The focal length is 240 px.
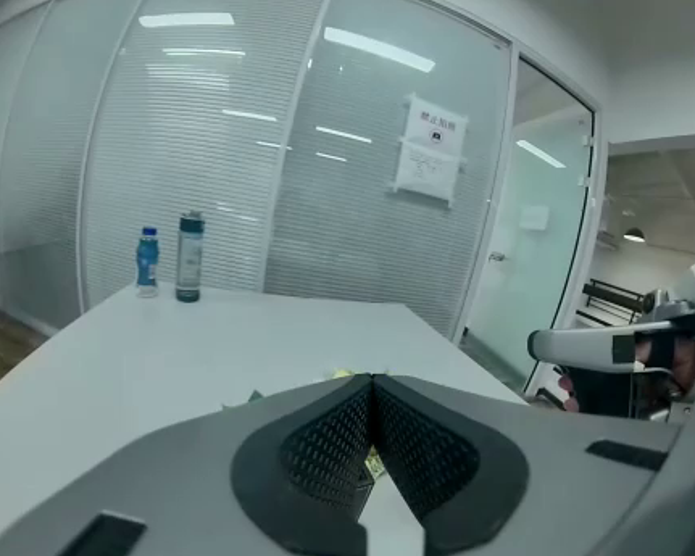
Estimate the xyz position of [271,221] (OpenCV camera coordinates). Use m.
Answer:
(-0.343, -0.248, 1.053)

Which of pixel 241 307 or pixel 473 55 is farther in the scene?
pixel 473 55

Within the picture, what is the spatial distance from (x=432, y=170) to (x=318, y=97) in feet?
2.150

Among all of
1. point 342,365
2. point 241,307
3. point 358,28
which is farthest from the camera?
point 358,28

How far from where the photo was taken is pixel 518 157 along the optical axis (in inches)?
71.23

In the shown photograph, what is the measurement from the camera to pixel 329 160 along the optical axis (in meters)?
1.028

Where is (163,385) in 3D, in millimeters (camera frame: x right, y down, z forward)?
(-308, 186, 348)

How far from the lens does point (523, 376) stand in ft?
5.301

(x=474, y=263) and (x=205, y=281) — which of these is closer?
(x=205, y=281)

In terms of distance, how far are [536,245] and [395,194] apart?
1446 mm

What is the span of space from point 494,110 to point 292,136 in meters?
1.123

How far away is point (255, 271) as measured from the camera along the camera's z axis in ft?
3.630

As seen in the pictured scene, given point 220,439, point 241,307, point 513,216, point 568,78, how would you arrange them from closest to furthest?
1. point 220,439
2. point 241,307
3. point 568,78
4. point 513,216

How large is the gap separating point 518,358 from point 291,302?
6.218 feet

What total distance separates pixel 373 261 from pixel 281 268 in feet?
1.444

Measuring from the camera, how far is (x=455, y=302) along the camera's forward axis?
51.05 inches

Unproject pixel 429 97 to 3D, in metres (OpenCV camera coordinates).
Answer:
(0.404, -0.913, 0.986)

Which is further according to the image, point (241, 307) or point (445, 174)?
point (445, 174)

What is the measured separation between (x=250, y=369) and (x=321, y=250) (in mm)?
746

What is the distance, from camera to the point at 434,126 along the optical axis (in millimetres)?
1019

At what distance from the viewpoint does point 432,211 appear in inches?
45.04

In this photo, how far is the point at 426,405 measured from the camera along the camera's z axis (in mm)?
83

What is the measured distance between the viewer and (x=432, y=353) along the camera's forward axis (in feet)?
2.122
